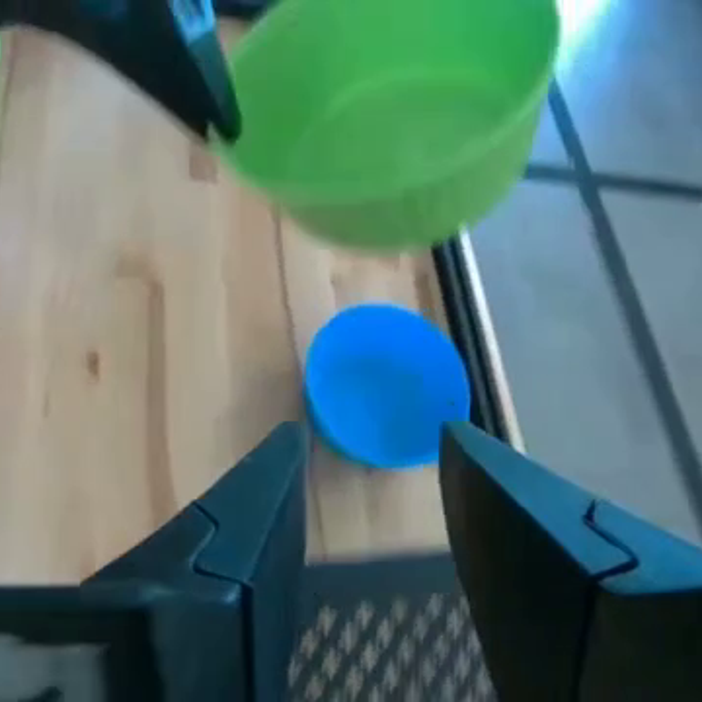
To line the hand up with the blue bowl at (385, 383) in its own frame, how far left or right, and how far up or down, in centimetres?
3.3 centimetres right and 13.9 centimetres down
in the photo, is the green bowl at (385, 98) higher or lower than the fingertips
higher
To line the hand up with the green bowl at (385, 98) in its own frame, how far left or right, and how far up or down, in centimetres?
1.3 centimetres right and 6.0 centimetres up
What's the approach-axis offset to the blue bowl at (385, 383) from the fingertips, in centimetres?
approx. 34.9 centimetres
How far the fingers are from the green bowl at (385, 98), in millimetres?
approx. 189 millimetres
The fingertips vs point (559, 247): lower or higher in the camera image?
lower
